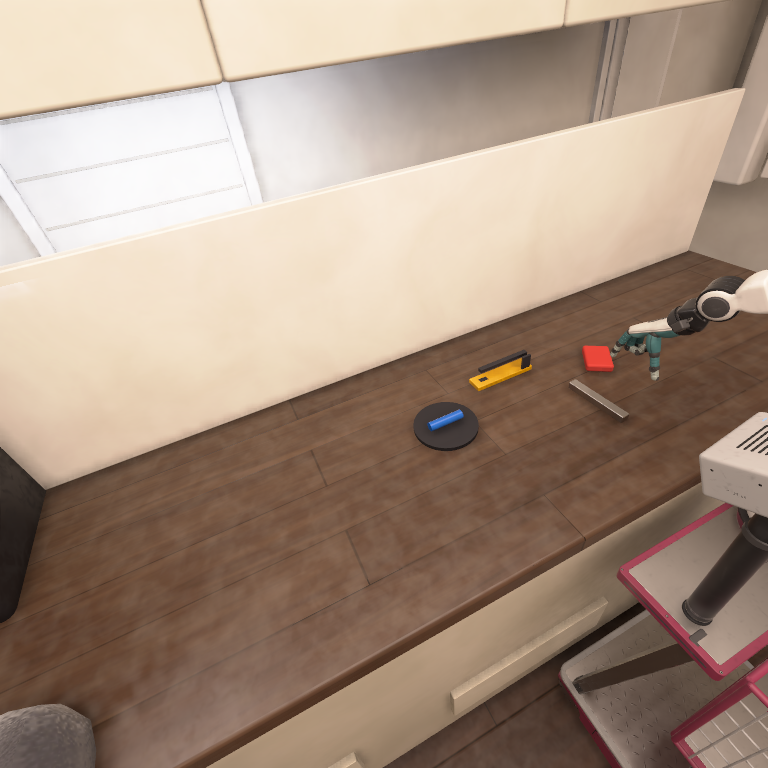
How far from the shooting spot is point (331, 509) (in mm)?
998

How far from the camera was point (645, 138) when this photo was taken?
1.36 m

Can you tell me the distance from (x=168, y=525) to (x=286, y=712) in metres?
0.52

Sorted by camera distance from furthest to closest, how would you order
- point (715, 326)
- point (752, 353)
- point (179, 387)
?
point (715, 326), point (752, 353), point (179, 387)

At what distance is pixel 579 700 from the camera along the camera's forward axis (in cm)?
127.2

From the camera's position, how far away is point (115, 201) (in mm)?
1455

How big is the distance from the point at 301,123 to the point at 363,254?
796mm

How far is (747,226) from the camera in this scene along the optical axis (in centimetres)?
253.8

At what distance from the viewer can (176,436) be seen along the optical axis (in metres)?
1.23

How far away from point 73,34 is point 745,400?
67.11 inches

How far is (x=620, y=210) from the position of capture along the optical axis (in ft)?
4.89

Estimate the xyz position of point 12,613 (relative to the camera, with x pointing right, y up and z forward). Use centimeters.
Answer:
(-79.6, -49.2, 88.7)

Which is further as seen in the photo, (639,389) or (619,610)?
(619,610)

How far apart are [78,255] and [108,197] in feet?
2.39

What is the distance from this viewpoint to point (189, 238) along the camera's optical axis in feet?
3.16

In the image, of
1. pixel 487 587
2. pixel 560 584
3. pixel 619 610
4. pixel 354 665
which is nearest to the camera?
pixel 354 665

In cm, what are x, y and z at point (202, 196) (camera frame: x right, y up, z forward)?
(-68.2, 70.4, 155.7)

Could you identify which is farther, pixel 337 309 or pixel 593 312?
pixel 593 312

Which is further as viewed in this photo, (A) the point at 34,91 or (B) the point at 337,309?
(B) the point at 337,309

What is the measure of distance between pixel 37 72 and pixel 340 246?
66.1cm

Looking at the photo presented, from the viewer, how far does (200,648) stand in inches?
31.22

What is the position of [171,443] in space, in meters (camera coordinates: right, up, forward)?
(-0.638, -0.179, 1.243)

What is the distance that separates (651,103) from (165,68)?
7.808 feet
